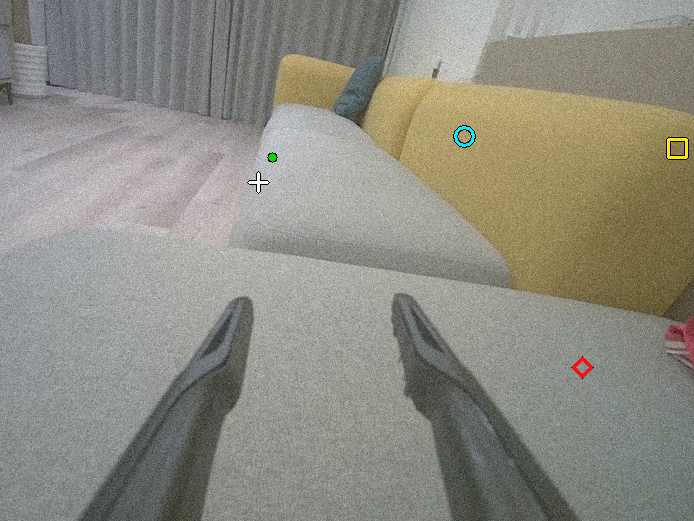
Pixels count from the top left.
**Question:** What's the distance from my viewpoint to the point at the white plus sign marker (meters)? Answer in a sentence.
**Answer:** Along the camera's viewing axis, the point at the white plus sign marker is 0.825 meters out.

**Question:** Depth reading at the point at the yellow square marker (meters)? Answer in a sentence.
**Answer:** From the look of it, the point at the yellow square marker is 0.597 meters from the camera.

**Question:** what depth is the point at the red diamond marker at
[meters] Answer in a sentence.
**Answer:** Relative to the camera, the point at the red diamond marker sits at a depth of 0.365 meters.

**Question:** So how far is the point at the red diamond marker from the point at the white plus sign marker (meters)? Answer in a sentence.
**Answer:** distance from the point at the red diamond marker to the point at the white plus sign marker is roughly 0.704 meters

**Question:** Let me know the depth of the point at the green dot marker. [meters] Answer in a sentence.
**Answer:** Looking through the camera, the point at the green dot marker is about 1.026 meters away.

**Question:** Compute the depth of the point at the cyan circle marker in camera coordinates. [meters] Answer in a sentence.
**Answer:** Along the camera's viewing axis, the point at the cyan circle marker is 1.135 meters out.

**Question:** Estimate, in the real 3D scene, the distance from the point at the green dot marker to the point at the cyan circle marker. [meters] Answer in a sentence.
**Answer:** The distance from the point at the green dot marker to the point at the cyan circle marker is 0.592 meters.

